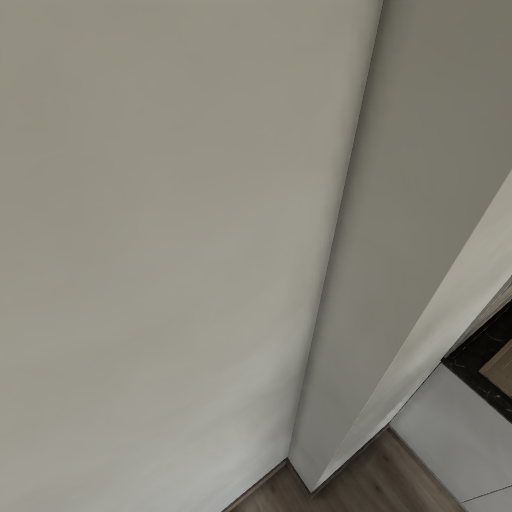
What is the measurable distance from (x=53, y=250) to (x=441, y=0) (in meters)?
0.418

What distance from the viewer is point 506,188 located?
0.334 metres

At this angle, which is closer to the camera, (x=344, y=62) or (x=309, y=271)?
(x=344, y=62)

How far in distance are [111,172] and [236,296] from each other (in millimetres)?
287

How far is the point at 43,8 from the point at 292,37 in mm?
203

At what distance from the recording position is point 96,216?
0.303 metres

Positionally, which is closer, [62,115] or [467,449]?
[62,115]

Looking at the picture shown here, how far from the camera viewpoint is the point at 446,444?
1464mm

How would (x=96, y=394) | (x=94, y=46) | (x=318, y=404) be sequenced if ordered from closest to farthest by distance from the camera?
(x=94, y=46)
(x=96, y=394)
(x=318, y=404)

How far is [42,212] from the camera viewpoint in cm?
27.3

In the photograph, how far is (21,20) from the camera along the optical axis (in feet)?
0.653

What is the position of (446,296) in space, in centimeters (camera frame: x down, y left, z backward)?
(6.2, -29.3, -50.8)

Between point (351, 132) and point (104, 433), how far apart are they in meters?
0.598

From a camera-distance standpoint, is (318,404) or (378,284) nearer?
(378,284)

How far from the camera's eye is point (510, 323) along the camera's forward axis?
1.311 metres

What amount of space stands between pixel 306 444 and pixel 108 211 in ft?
4.345

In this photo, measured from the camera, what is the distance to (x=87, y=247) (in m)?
0.317

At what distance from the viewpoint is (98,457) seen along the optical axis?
57.5 centimetres

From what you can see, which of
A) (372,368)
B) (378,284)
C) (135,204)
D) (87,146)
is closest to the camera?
(87,146)

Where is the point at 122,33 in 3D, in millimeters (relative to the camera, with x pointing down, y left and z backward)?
(-156, 94, -232)

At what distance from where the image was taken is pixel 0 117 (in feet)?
0.724

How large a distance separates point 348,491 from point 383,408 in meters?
0.929

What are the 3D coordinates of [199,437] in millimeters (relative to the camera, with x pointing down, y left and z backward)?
(442, 138, -804)
